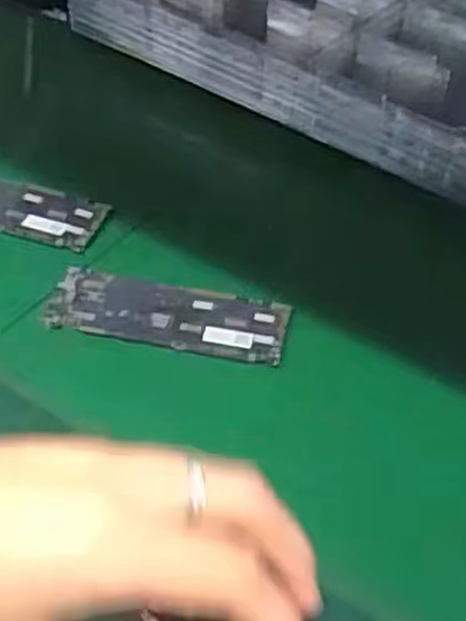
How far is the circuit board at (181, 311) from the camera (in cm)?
39.9
